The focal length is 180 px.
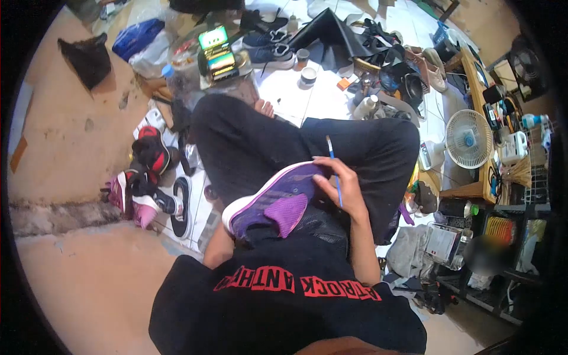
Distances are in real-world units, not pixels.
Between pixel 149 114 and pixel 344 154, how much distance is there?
32.86 inches

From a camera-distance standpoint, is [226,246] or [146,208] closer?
[226,246]

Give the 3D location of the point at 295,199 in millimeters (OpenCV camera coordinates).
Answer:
(21, 52, 376)

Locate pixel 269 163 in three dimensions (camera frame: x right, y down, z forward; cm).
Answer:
(-3.5, -2.5, 40.1)

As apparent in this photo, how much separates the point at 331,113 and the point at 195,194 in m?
0.64

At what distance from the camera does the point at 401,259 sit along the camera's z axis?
576 millimetres

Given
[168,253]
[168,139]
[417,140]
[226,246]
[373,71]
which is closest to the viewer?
[417,140]

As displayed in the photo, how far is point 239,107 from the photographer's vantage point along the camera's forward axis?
33.4 centimetres

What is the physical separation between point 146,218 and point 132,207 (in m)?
0.14

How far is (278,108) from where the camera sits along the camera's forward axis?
0.68 meters

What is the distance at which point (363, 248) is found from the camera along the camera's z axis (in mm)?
372

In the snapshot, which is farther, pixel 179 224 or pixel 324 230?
pixel 179 224

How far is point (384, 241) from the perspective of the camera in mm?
530

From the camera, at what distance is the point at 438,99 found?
651mm

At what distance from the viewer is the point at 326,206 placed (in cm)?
43.3

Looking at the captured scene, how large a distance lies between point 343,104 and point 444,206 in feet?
2.24

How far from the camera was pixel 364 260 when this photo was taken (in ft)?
1.23

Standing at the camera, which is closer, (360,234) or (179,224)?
(360,234)

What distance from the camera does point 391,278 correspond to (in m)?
0.55

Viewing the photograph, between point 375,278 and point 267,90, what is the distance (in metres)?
0.77

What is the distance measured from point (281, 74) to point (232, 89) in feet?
0.96

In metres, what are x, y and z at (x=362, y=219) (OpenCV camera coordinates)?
(0.170, 0.098, 0.362)

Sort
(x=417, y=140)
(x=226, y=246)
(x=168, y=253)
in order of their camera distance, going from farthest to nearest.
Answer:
(x=168, y=253) > (x=226, y=246) > (x=417, y=140)
